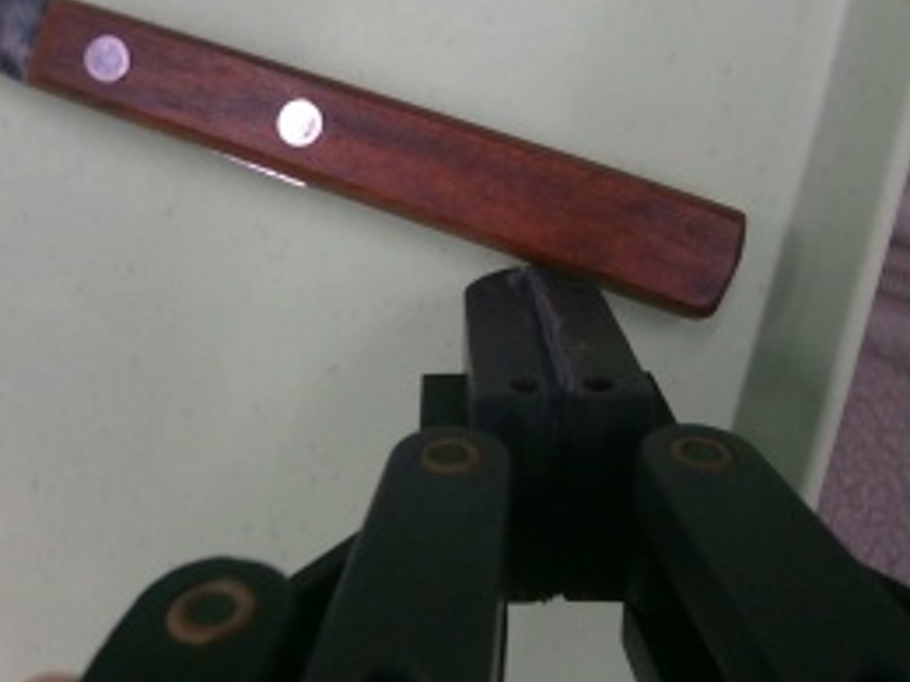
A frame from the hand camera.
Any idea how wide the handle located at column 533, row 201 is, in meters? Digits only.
0.015
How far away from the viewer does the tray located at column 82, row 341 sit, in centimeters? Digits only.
12.2
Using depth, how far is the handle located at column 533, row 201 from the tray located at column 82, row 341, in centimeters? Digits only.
7.6
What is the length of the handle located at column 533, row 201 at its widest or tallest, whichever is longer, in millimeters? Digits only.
109
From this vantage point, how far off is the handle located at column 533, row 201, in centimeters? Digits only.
10.2
